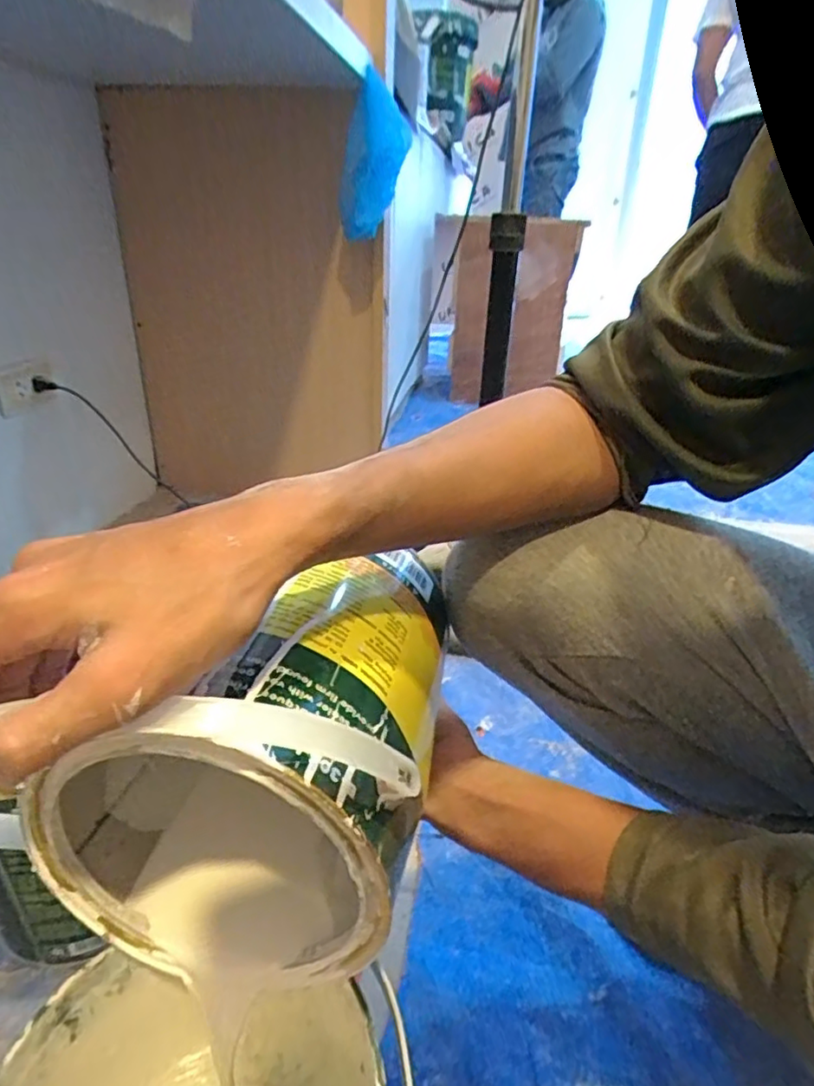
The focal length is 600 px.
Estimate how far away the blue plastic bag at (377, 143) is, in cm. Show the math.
Edge pixels: (391, 93), (350, 240)
Real size ≈ 25.6 cm
Apparent size = sqrt((391 - 350)^2 + (240 - 93)^2) = 153 px
Depth = focal length * real size / apparent size = 600 * 25.6 / 153 = 100.4 cm
